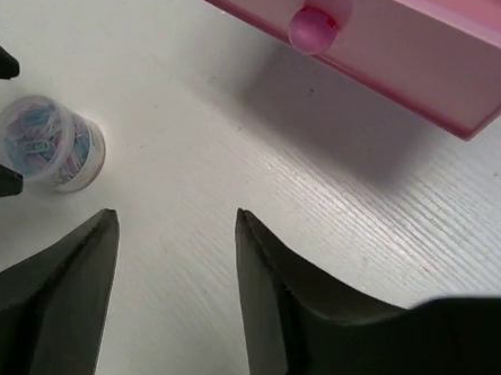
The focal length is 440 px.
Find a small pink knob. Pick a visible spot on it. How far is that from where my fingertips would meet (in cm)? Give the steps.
Where the fingertips would meet: pixel (175, 220), depth ≈ 14.9 cm
Small pink knob: pixel (313, 28), depth ≈ 17.1 cm
Forward = object depth − fingertip depth = 17.1 − 14.9 = 2.2 cm
Right of the fingertips ≈ 5.2 cm
Down from the fingertips ≈ -7.2 cm
Straight-line distance = √(forward² + right² + down²) = √(2.2² + 5.2² + (-7.2)²) = 9.1 cm
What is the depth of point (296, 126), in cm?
29.1
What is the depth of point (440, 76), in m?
0.158
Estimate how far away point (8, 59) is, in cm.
26.9
